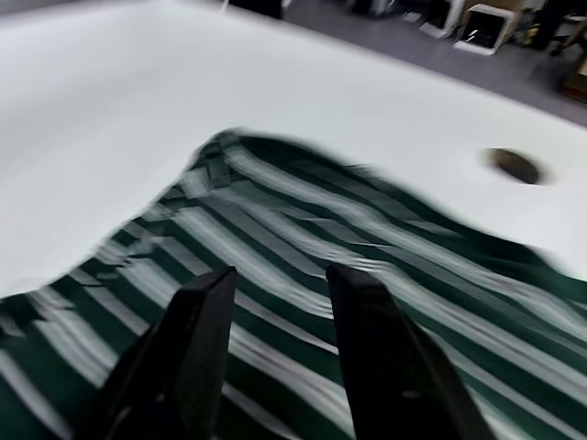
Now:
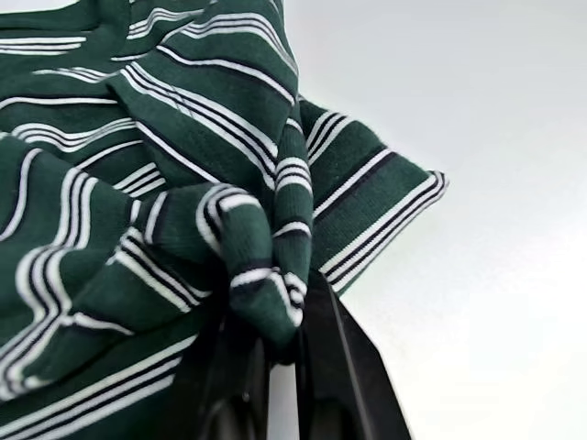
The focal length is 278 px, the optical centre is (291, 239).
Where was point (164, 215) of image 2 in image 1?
moved
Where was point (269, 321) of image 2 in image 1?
moved
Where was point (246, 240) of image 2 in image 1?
moved
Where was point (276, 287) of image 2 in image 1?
moved
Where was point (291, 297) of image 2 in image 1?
moved
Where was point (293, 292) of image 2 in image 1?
moved
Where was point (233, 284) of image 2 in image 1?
moved
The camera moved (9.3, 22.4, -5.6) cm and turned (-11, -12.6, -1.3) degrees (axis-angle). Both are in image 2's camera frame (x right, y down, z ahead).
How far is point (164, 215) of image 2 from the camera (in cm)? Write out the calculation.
In image 1: it moved, so can't triangulate
Depth ≈ 7.4 cm
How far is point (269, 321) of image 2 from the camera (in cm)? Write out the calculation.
In image 1: it moved, so can't triangulate
Depth ≈ 6.0 cm
